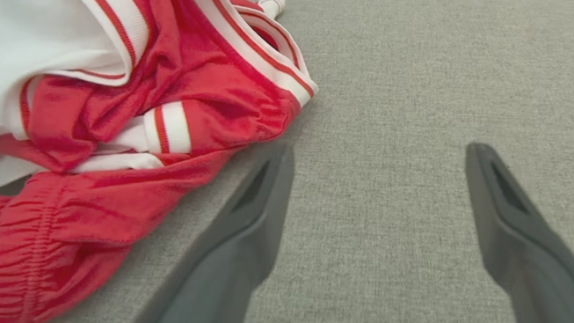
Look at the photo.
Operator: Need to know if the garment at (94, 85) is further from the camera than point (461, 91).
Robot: no
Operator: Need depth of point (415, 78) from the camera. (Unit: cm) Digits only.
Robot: 26.8
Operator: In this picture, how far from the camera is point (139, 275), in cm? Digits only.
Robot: 19.6
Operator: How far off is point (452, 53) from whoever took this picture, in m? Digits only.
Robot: 0.286
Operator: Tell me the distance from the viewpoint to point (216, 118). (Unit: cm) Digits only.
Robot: 21.1
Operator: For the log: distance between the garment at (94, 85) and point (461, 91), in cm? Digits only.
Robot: 19.9
